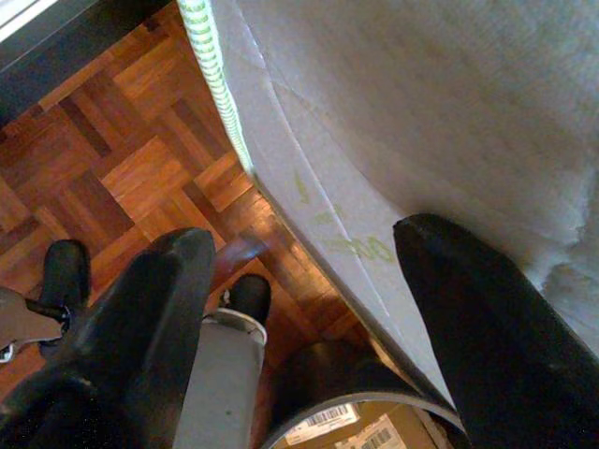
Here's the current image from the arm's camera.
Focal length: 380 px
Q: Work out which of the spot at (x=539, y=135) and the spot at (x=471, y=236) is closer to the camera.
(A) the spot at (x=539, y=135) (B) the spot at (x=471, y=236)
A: A
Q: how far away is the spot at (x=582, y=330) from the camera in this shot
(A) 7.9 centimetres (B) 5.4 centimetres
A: A
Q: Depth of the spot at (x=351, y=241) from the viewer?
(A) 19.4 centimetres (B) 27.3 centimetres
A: A
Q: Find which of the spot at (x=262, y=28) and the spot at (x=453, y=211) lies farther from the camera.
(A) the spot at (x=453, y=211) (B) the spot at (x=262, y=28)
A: B
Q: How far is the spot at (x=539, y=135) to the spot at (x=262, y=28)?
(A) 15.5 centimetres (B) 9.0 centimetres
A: B
